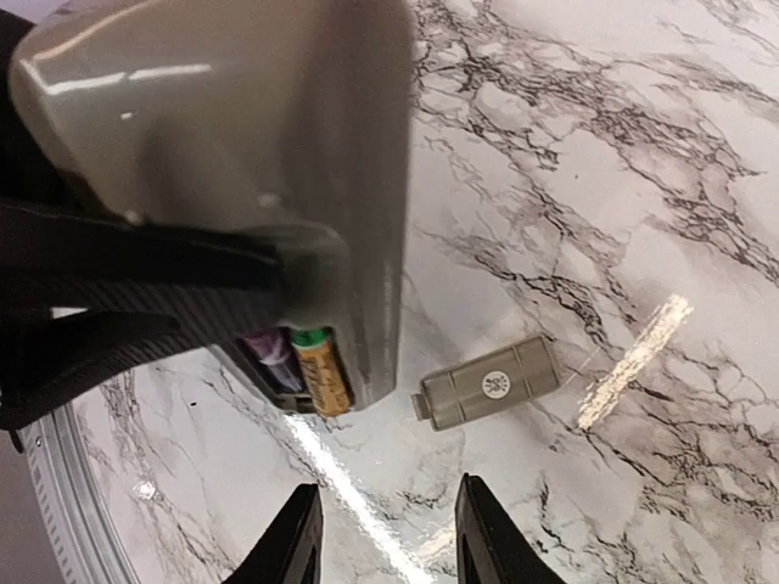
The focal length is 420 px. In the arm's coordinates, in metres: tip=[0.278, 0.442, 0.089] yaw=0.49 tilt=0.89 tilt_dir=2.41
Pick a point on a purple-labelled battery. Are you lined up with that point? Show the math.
Purple-labelled battery: pixel (272, 347)
Spot straight below the gripper: (458, 473)
Gap right in the picture: about -0.014 m
Gap up in the picture: about 0.035 m
Picture right, in the arm's axes = (cos(yaw), sin(yaw)) = (cos(0.49), sin(0.49)) = (0.882, 0.471)
Picture up, in the arm's axes = (-sin(yaw), cos(yaw)) = (-0.471, 0.882)
Move = gap right * picture right + gap up * picture up = -0.014 * (0.882, 0.471) + 0.035 * (-0.471, 0.882) = (-0.029, 0.024) m
Goal = tip + move = (0.278, 0.442) + (-0.029, 0.024) = (0.249, 0.466) m
Distance to move = sqrt((-0.029)^2 + 0.024^2) = 0.038 m
Lined up (within 0.02 m)? 0.038 >= 0.02, so no
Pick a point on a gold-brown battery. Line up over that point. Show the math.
Gold-brown battery: pixel (314, 349)
Spot straight below the gripper: (458, 473)
Gap right in the picture: about -0.004 m
Gap up in the picture: about 0.033 m
Picture right, in the arm's axes = (cos(yaw), sin(yaw)) = (cos(0.49), sin(0.49)) = (0.882, 0.471)
Picture up, in the arm's axes = (-sin(yaw), cos(yaw)) = (-0.471, 0.882)
Move = gap right * picture right + gap up * picture up = -0.004 * (0.882, 0.471) + 0.033 * (-0.471, 0.882) = (-0.019, 0.027) m
Goal = tip + move = (0.278, 0.442) + (-0.019, 0.027) = (0.259, 0.469) m
Distance to move = sqrt((-0.019)^2 + 0.027^2) = 0.033 m
Already lined up (within 0.02 m)? 0.033 >= 0.02, so no
